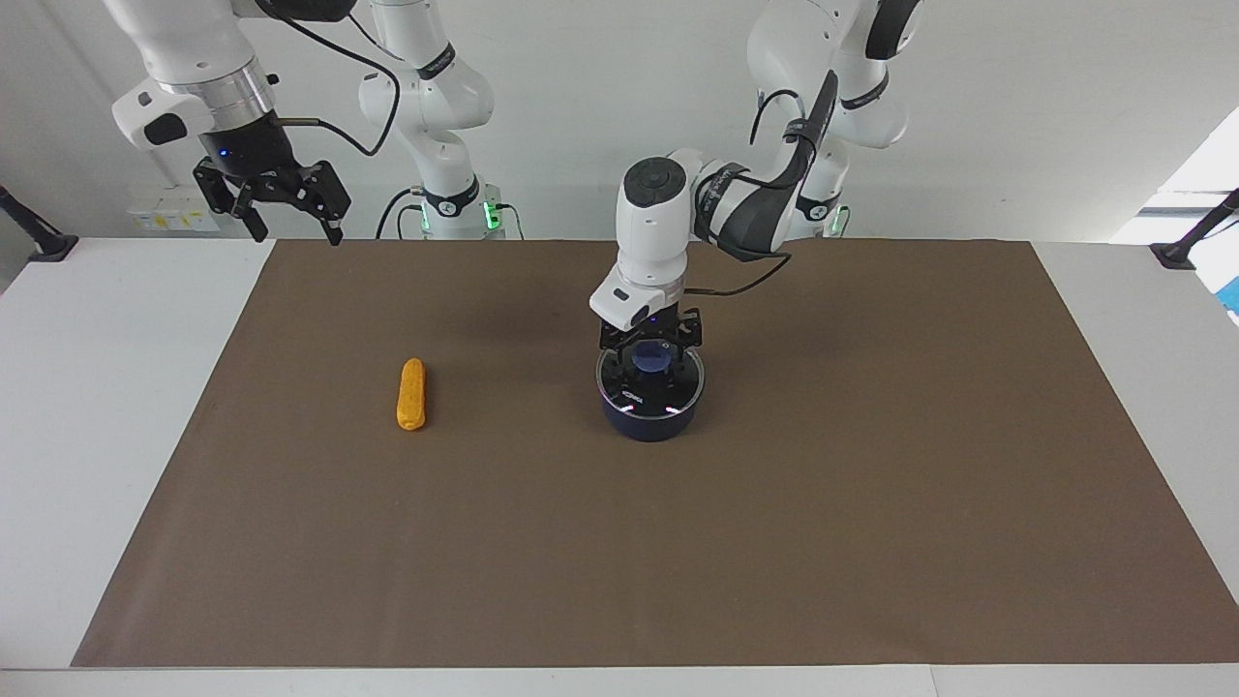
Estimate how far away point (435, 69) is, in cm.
105.5
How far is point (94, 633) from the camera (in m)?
0.79
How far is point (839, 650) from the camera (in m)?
0.79
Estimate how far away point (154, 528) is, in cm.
87.2
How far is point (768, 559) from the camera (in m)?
0.86
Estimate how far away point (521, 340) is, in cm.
108.8
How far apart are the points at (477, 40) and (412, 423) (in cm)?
108.5
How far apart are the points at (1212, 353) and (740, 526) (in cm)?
97.8
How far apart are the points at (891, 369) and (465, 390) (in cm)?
74.9
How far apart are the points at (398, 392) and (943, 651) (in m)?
0.90
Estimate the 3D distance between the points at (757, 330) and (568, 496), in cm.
46.9
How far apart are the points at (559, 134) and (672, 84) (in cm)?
35.7
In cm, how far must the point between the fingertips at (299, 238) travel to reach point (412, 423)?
35.9
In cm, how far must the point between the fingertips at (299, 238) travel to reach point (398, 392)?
36.1
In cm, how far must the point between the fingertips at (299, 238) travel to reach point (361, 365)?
38.4
